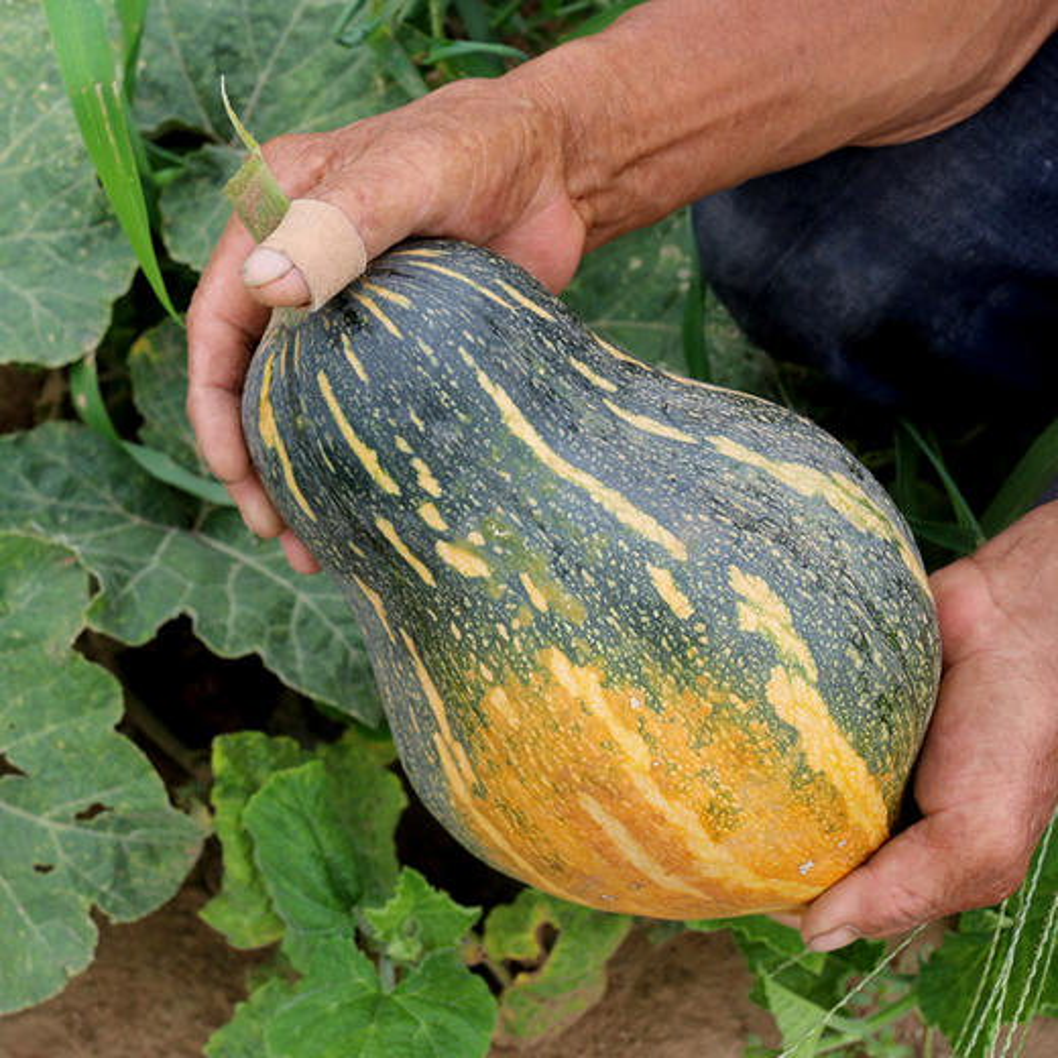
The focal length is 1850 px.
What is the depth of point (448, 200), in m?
0.597
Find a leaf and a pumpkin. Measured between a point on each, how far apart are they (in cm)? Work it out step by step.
Leaf: at (326, 841), depth ≈ 71.0 cm
Pumpkin: at (597, 589), depth ≈ 55.1 cm
Offset across the image ≈ 14.1 cm
Depth offset = 71.0 - 55.1 = 15.9 cm
Straight-line distance = √(offset across the image² + depth offset²) = √(14.1² + 15.9²) = 21.3 cm
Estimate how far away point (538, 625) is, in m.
0.550
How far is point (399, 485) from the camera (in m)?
0.551
